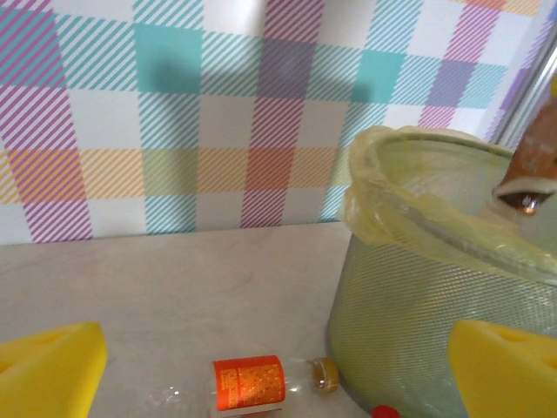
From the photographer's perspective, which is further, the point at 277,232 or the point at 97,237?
the point at 277,232

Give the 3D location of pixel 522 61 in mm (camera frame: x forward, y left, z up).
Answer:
(689, -508, 303)

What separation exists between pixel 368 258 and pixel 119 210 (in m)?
0.425

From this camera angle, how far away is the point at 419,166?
44.9cm

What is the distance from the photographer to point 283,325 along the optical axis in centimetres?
49.7

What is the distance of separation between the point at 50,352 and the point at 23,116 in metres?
0.495

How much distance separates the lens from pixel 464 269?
251 millimetres

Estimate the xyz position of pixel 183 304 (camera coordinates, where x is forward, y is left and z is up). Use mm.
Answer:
(499, 132, -138)

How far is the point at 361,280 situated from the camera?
359 millimetres

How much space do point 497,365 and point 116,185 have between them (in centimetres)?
56.5

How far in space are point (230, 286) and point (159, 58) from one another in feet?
1.139

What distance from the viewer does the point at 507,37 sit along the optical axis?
2.104 ft

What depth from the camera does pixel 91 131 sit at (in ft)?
1.598

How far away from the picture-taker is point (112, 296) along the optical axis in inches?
19.33

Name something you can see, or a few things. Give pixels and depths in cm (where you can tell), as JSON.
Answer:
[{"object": "bin wall", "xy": [409, 322], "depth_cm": 31.2}, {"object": "red cap", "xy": [383, 411]}]

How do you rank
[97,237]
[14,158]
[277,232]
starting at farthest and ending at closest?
[277,232] > [97,237] > [14,158]

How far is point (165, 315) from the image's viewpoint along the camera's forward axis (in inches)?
18.85

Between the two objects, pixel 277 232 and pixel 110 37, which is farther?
pixel 277 232
